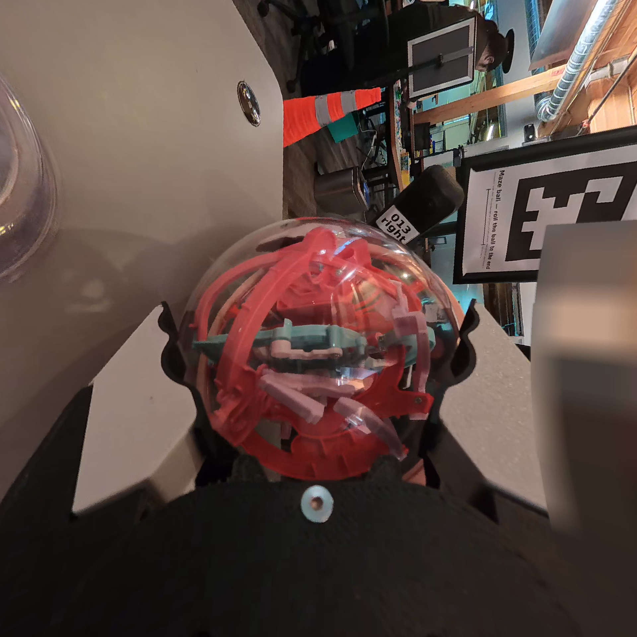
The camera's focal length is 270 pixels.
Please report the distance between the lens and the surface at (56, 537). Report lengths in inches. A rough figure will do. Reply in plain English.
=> 2 inches.
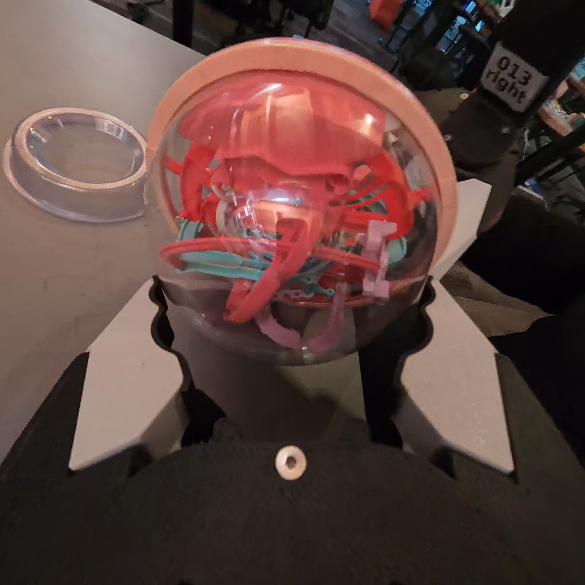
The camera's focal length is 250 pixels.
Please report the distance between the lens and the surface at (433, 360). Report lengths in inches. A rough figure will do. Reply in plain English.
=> 3 inches.
